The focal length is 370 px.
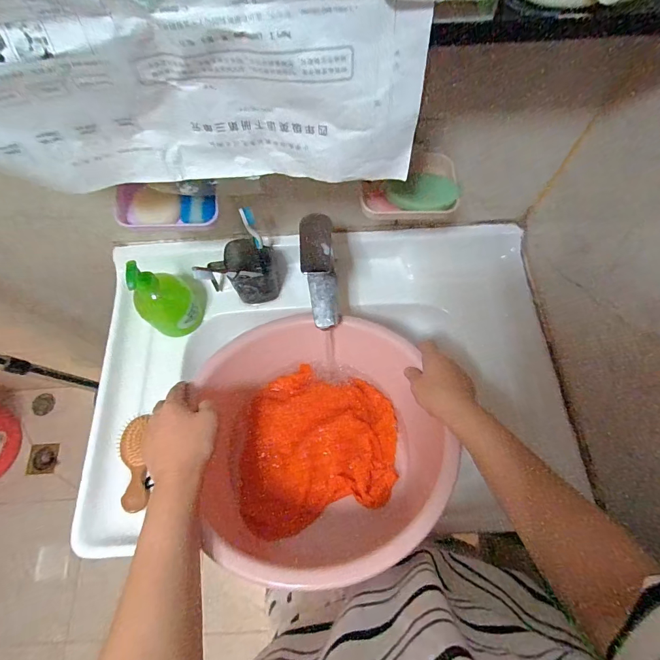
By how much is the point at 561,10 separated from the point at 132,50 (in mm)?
296

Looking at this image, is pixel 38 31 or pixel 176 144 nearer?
pixel 38 31

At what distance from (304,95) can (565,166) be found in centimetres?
41.6

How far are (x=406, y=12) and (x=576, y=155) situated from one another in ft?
1.220

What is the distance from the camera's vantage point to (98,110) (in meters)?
0.296

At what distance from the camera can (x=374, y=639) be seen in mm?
286

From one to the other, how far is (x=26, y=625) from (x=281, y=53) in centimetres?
183.0

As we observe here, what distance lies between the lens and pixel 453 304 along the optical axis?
0.646 m

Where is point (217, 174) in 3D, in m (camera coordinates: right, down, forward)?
(-0.105, -0.146, 0.345)

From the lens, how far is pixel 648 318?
15.81 inches

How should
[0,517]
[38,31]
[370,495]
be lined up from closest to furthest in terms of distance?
[38,31], [370,495], [0,517]

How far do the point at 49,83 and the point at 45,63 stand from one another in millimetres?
19

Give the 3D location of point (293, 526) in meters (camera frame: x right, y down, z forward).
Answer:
(-0.048, 0.261, 0.491)

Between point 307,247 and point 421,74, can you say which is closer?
point 421,74

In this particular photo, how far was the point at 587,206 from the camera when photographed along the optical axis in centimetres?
47.9

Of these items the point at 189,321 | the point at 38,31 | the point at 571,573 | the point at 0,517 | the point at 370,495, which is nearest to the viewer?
the point at 38,31

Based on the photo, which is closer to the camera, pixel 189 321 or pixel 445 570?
pixel 445 570

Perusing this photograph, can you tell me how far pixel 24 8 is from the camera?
0.751ft

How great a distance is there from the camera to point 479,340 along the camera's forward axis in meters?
0.626

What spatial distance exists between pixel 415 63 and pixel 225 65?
136mm

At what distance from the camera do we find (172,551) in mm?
319

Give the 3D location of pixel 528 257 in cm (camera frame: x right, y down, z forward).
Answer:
(32.8, -11.9, 61.0)

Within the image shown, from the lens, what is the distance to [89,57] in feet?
0.831
